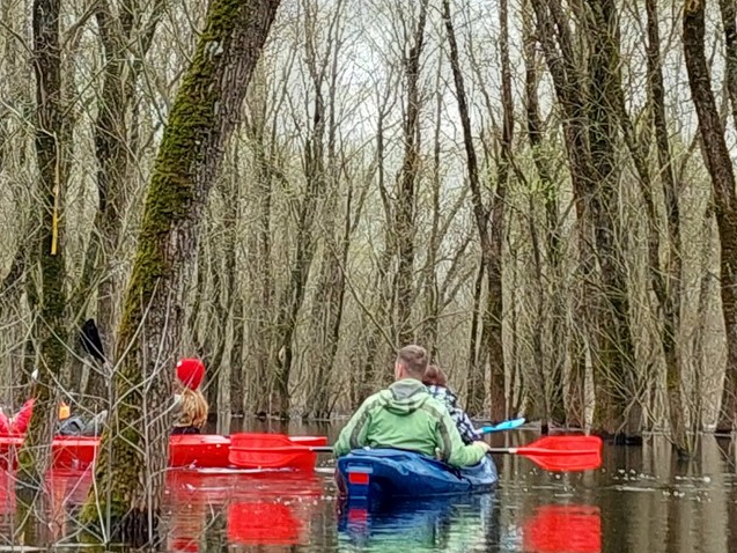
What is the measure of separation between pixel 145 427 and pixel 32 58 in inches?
164

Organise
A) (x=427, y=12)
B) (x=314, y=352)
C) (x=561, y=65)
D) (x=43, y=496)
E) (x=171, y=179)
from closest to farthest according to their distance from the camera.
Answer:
(x=171, y=179)
(x=43, y=496)
(x=561, y=65)
(x=427, y=12)
(x=314, y=352)

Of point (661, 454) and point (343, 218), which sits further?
point (343, 218)

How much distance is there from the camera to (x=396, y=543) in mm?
10899

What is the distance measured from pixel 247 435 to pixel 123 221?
491 cm

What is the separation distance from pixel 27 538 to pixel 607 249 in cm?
1380

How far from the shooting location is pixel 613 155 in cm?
2255

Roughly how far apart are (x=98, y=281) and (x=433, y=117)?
28035 millimetres

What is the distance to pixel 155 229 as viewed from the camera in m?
8.88

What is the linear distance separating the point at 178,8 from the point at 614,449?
359 inches

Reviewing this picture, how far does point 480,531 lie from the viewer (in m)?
11.8

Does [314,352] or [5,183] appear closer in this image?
[5,183]

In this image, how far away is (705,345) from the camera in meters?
26.5

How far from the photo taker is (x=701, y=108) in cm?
1857

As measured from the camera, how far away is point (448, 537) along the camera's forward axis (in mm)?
11343

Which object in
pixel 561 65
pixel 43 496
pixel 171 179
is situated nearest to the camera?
pixel 171 179

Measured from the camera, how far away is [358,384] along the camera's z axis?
123 feet

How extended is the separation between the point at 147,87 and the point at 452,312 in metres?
22.2

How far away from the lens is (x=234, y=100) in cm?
911

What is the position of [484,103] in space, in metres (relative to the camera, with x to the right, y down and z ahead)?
(2.62, -3.91, 34.53)

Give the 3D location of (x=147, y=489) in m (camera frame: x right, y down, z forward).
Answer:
(-1.27, 1.23, 8.89)

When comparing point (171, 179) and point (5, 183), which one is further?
point (5, 183)

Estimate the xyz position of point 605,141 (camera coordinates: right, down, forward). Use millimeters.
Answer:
(3521, -2004, 22771)
